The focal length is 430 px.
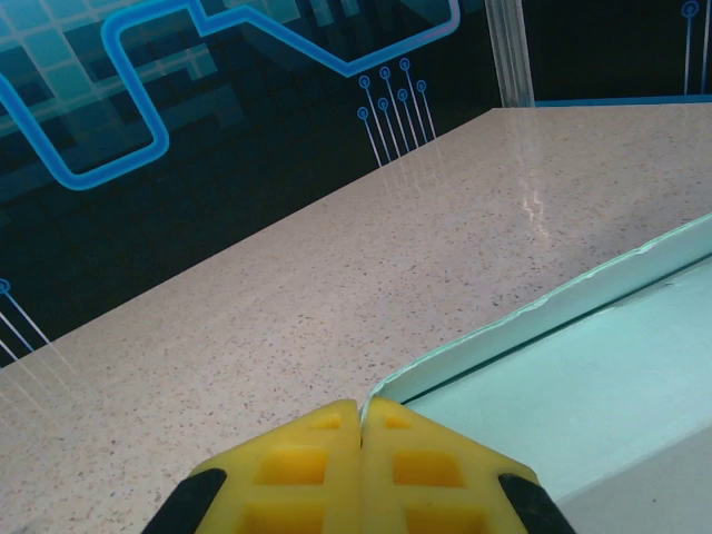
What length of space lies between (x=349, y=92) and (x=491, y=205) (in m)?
0.294

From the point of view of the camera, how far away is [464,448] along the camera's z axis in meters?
0.070

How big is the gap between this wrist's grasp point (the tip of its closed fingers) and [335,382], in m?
0.207

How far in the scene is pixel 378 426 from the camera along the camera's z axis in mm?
78

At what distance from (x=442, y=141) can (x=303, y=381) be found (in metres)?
0.495

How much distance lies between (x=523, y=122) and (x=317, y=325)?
46.1cm

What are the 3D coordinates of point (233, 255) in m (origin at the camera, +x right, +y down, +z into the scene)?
(-0.159, -0.014, 0.560)

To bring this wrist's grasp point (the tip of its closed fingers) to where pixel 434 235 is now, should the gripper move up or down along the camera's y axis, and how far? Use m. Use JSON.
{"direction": "up", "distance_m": 0.065}

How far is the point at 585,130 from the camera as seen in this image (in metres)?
0.525

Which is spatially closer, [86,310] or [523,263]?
[523,263]

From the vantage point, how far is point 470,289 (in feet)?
1.092

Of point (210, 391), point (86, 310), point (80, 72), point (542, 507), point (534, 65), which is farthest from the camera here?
point (534, 65)

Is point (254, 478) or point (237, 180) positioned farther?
point (237, 180)

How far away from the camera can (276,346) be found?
13.93 inches

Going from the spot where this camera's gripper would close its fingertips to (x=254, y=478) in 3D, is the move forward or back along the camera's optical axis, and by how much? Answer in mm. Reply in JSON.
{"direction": "back", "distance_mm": 31}

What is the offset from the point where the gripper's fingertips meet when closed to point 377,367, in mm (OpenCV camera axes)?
(13, 34, 201)

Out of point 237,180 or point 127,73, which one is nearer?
point 127,73

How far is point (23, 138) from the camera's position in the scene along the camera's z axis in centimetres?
45.8

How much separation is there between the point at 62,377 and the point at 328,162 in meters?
0.415

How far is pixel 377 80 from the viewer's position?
2.064 feet

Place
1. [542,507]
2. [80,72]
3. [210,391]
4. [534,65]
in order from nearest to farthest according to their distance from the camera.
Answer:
[542,507]
[210,391]
[80,72]
[534,65]

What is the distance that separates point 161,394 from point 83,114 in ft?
1.097

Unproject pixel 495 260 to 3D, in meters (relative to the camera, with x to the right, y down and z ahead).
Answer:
(0.115, -0.005, 0.355)

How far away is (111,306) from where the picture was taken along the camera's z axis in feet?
1.776

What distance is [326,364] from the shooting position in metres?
0.314

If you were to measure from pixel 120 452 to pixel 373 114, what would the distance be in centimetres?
52.7

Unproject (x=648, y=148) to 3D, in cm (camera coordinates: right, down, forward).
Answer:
(29.4, -11.9, 43.2)
